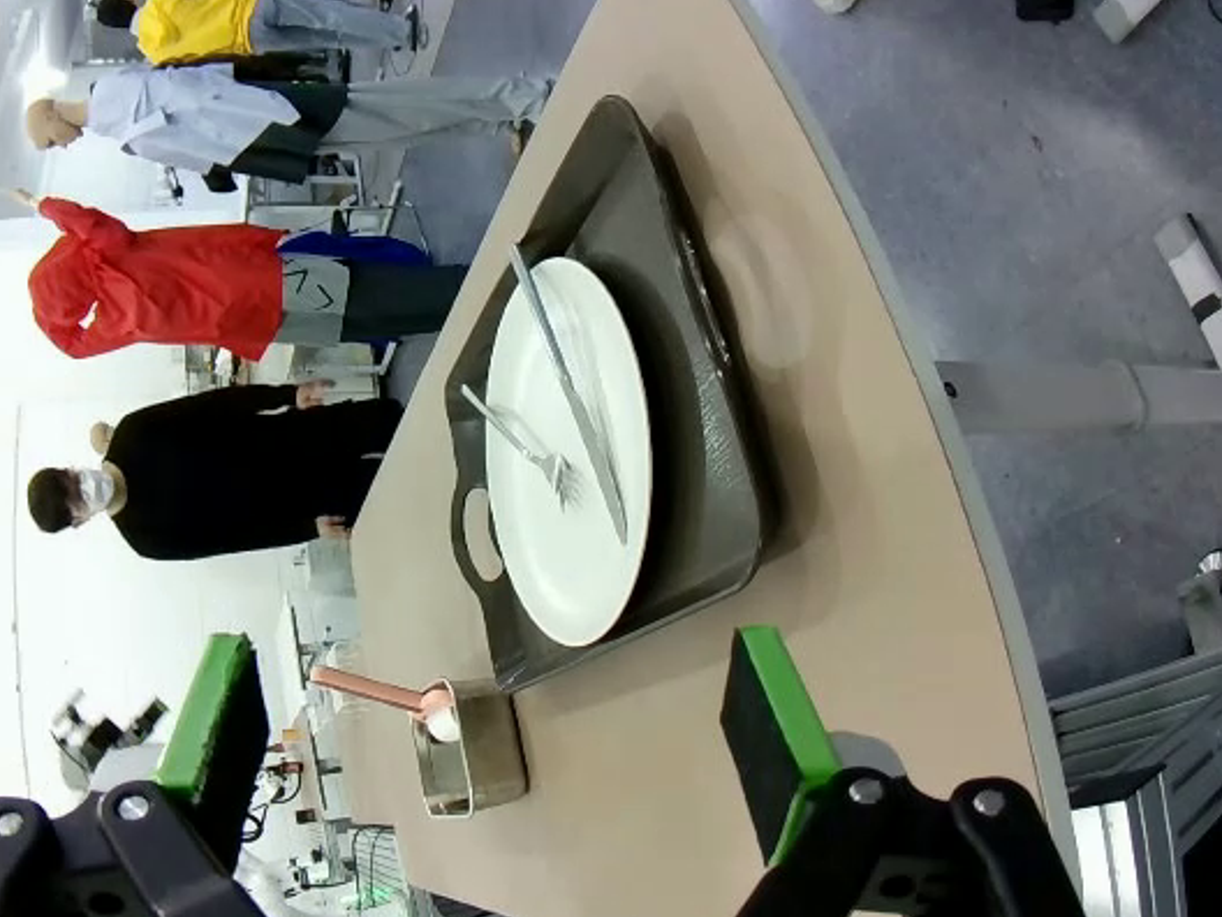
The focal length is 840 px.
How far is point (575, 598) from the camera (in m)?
0.55
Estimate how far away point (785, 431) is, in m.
0.38
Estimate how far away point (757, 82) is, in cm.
37.8
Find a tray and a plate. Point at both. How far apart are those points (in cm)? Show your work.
Tray: pixel (614, 216), depth ≈ 50.5 cm
Plate: pixel (572, 575), depth ≈ 56.0 cm
Offset across the image ≈ 23.0 cm
Depth offset = 56.0 - 50.5 = 5.5 cm
Distance = √(offset across the image² + depth offset²) = √(23.0² + 5.5²) = 23.6 cm
